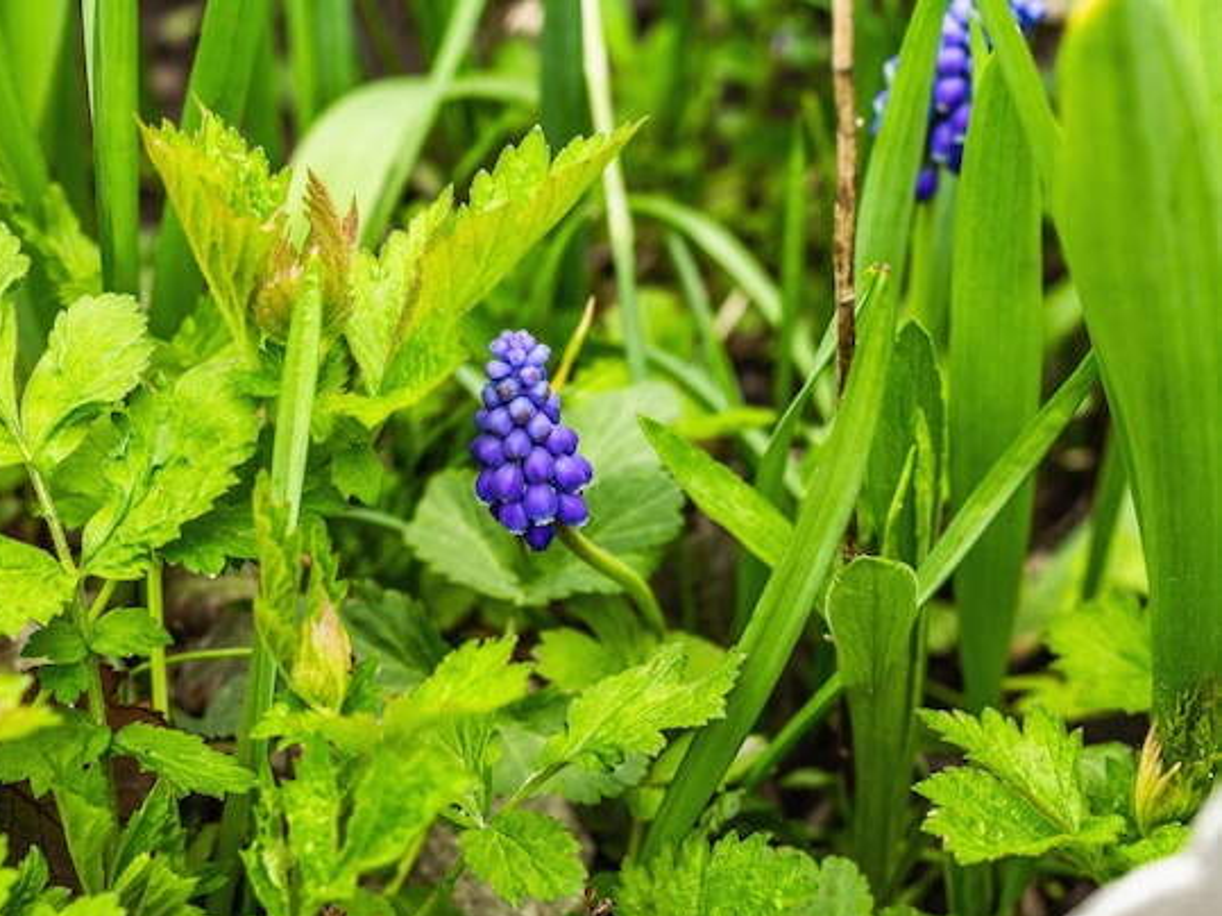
[INFO] the muscari floret at [527, 445] width (real) (centimeters): 1.8
[INFO] true length of the muscari floret at [527, 445] (centimeters): 3.8
[INFO] the serrated green leaf at [461, 268] long side (centimeters): 6.5
[INFO] the muscari floret at [527, 445] depth (from camera) (centimeters): 42.0
